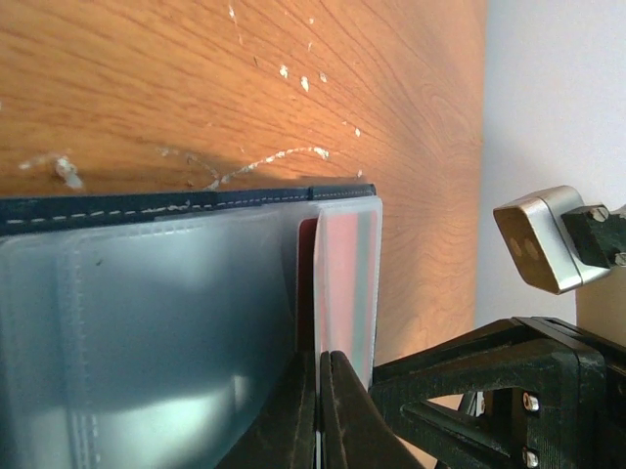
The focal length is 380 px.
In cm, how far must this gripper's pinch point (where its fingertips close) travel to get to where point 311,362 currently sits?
1.0

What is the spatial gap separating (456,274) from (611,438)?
0.263m

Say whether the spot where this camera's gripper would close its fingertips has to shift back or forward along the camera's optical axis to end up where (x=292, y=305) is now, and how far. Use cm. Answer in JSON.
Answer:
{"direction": "forward", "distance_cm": 2.0}

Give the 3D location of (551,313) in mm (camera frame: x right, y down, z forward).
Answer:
(342, 110, 537)

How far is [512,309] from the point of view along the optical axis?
0.561 metres

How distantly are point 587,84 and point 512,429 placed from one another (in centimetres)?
53.7

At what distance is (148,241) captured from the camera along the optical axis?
7.2 centimetres

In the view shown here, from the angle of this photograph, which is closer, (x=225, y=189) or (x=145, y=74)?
(x=145, y=74)

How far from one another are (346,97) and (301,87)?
36 millimetres

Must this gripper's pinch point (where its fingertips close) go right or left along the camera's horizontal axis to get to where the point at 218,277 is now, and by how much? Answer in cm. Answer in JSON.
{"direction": "left", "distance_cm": 2.2}

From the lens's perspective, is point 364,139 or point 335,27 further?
point 364,139

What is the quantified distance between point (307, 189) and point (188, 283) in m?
0.062

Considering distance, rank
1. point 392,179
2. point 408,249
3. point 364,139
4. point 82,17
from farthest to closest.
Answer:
point 408,249 → point 392,179 → point 364,139 → point 82,17

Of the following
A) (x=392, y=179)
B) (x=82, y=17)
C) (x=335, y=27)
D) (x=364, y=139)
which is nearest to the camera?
(x=82, y=17)

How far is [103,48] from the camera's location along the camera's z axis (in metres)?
0.068

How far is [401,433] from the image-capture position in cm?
16.2

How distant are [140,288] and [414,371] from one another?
0.466ft

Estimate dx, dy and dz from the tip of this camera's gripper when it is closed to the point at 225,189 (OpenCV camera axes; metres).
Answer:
(-0.023, -0.047, 0.002)

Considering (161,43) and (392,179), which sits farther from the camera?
(392,179)

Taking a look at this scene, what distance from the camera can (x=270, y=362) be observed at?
10.8cm

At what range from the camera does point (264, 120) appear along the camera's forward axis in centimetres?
11.0

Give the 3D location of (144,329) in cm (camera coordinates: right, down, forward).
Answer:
(-3.1, 1.8, 7.2)

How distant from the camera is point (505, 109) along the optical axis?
1.824 ft

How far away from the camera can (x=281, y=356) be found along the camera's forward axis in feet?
0.366

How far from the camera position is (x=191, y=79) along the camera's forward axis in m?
0.086

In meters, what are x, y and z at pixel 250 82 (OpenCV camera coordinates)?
(-0.016, -0.042, 0.104)

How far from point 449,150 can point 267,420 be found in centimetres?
32.3
